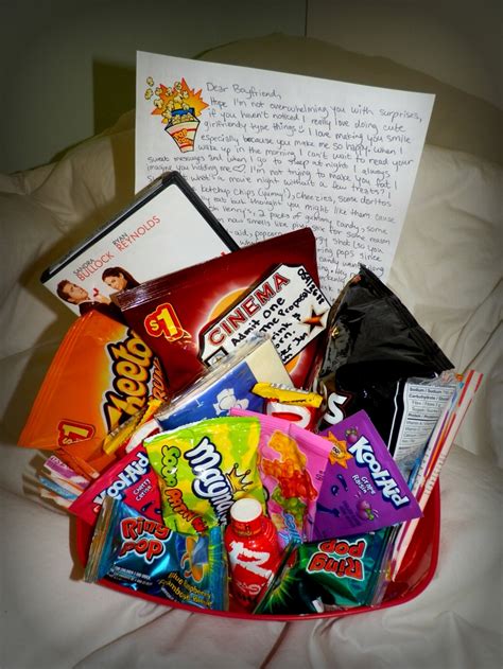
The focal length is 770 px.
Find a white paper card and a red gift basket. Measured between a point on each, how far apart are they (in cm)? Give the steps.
White paper card: at (284, 154), depth: about 59.8 cm
Red gift basket: at (395, 592), depth: about 55.0 cm
Offset in the image plane: about 33.2 cm
Depth offset = 59.8 - 55.0 = 4.8 cm
Straight-line distance = sqrt(offset in the image plane^2 + depth offset^2) = sqrt(33.2^2 + 4.8^2) = 33.5 cm
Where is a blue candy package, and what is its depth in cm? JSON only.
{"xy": [157, 558], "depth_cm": 54.4}
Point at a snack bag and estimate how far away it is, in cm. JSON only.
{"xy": [233, 309], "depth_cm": 58.9}
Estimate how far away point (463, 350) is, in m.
0.67
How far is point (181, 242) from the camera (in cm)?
59.9
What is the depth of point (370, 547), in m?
0.54
